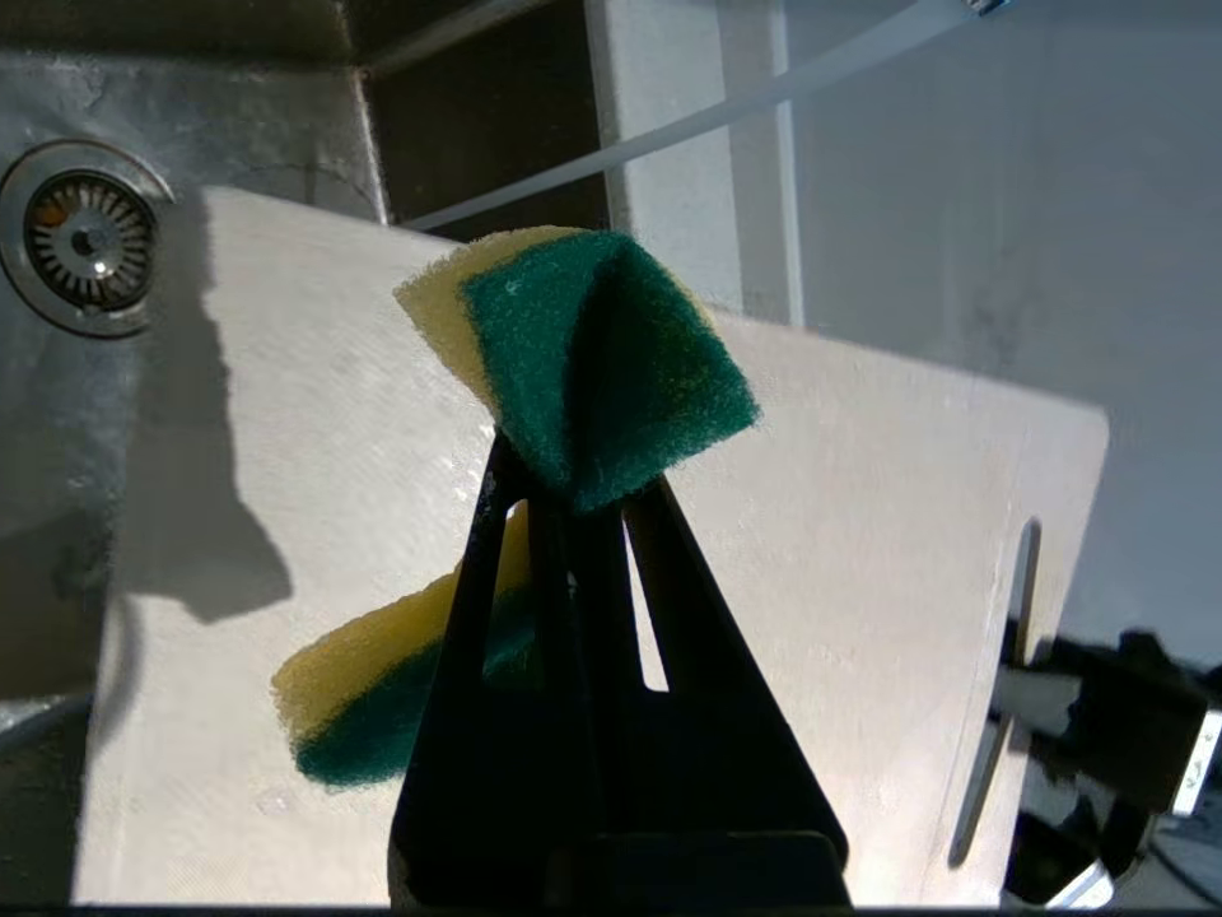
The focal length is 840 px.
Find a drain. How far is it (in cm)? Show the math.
Pixel: (82, 199)
Edges: (59, 326), (94, 143)
Size in pixels = √((94 − 59)² + (326 − 143)²) = 186 px
Physical size ≈ 11.4 cm
Depth = focal length × physical size / size in pixels = 840 × 11.4 / 186 = 51.5 cm
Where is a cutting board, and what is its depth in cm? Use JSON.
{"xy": [297, 326], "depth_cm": 19.8}
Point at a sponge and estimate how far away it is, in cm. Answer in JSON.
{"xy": [558, 320], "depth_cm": 11.0}
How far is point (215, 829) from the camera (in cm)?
19.2
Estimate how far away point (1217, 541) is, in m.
0.560
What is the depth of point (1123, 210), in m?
0.534
